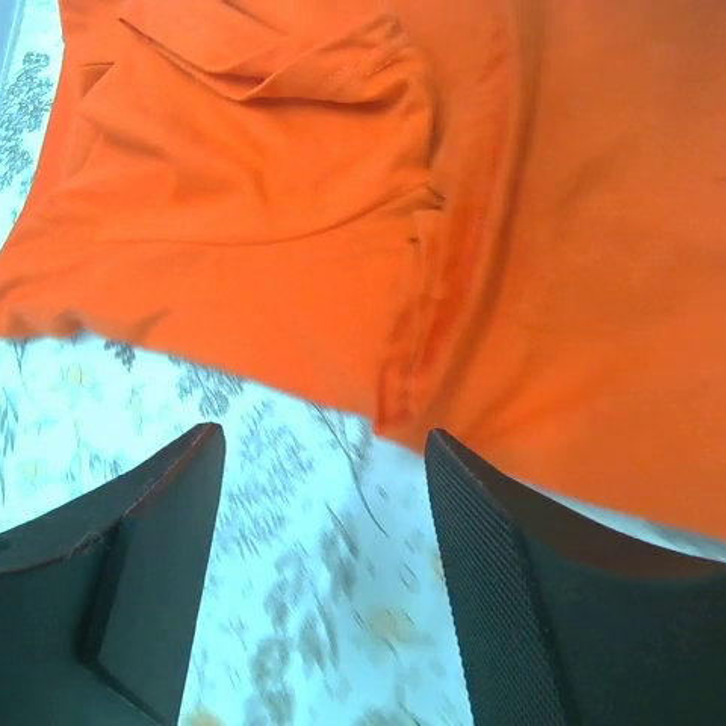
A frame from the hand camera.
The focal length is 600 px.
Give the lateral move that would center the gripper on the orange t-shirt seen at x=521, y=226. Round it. 6 centimetres to the right.
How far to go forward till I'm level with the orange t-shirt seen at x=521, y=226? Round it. Approx. 8 centimetres.
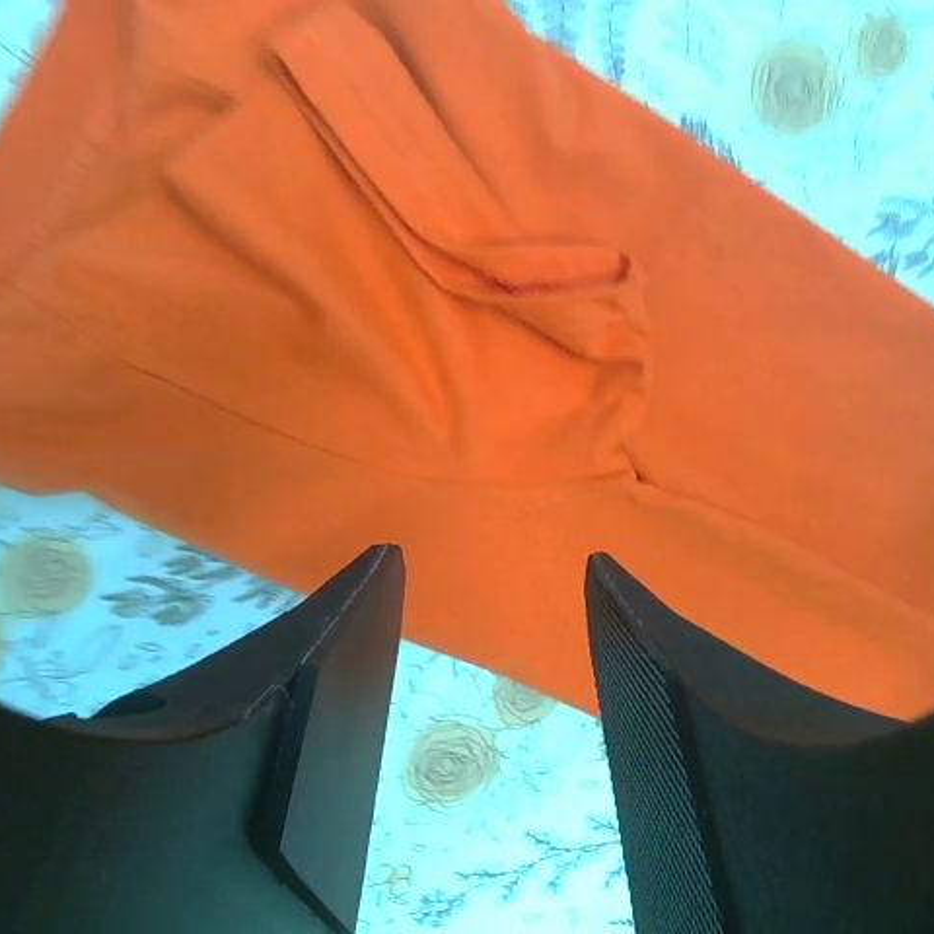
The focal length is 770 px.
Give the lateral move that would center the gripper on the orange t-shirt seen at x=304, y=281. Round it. 6 centimetres to the left.
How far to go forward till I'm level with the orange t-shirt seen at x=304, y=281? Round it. Approx. 13 centimetres.
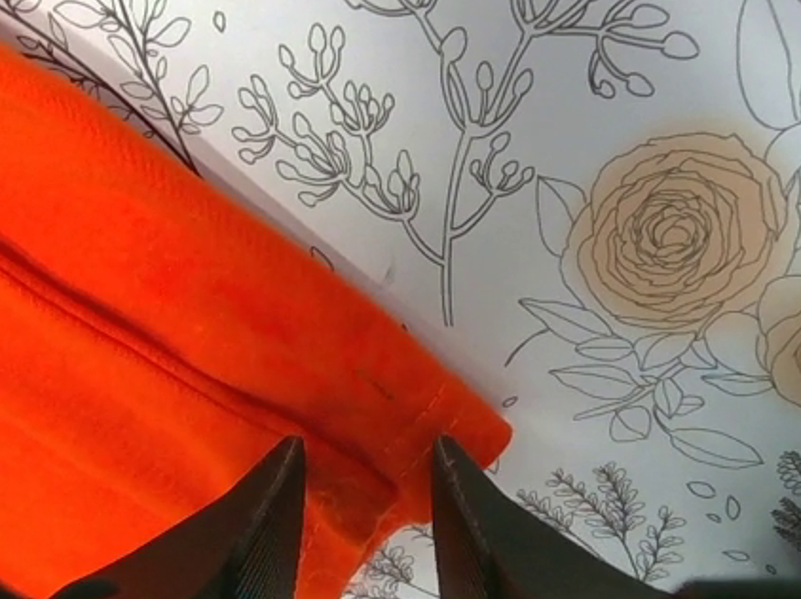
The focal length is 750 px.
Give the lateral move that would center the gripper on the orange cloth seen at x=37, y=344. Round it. 7 centimetres to the left.
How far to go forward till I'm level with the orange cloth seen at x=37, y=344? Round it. Approx. 2 centimetres.
